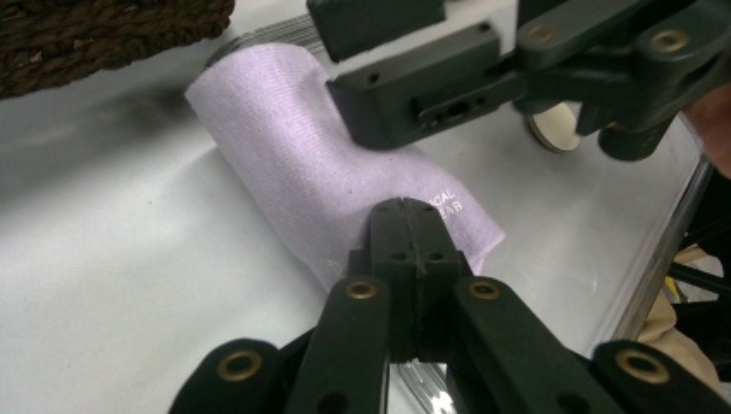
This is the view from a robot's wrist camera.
From this vantage point, how far off is the point at (424, 95)? Report lengths in inches. around 3.6 inches
Does the camera see the point at (687, 35) at a greater distance than the point at (124, 62)? no
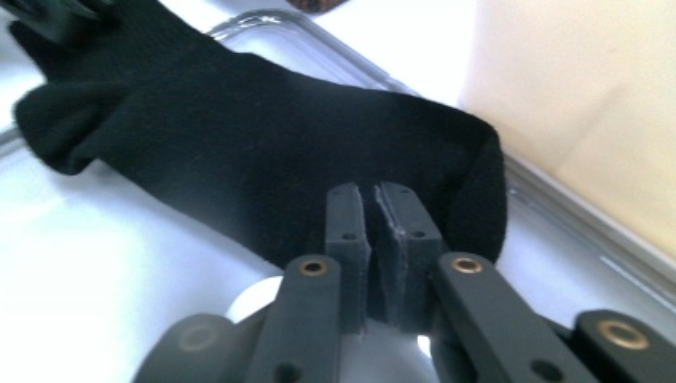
From this vantage point, how far off is the point at (29, 106)? Report lengths in inches. around 4.9 inches
Does the camera see the point at (302, 45) at a greater distance than the point at (204, 254)? yes
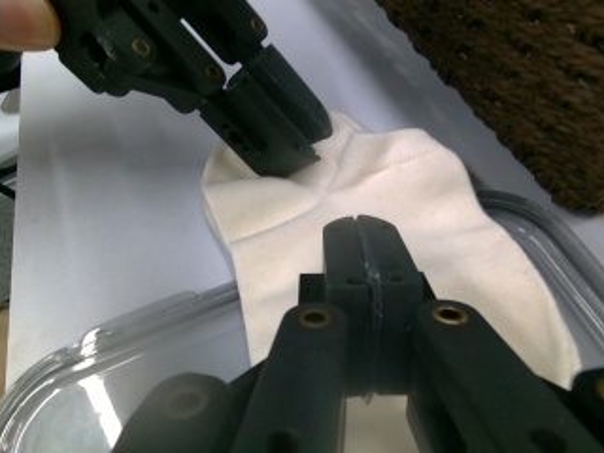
From this vantage point, how far off is the point at (565, 131)? Report lengths in inches. around 4.9 inches
Does the camera see the point at (242, 278) at a greater distance than the point at (282, 182)? no
